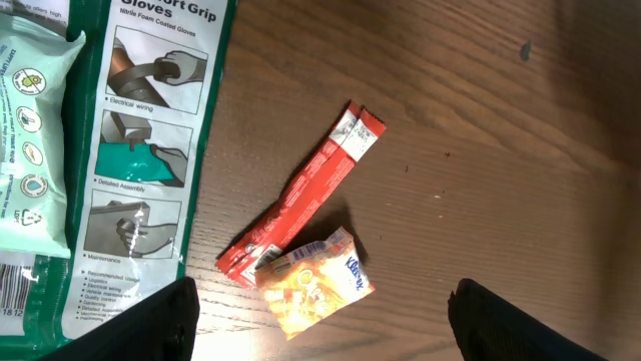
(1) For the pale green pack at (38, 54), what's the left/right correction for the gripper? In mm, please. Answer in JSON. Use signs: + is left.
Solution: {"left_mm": 137}
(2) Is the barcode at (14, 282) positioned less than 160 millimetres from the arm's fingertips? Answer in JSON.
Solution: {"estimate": false}
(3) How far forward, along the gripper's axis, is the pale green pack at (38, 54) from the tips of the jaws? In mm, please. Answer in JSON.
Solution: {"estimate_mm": 96}
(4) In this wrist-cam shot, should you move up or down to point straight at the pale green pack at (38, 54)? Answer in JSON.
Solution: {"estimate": "up"}
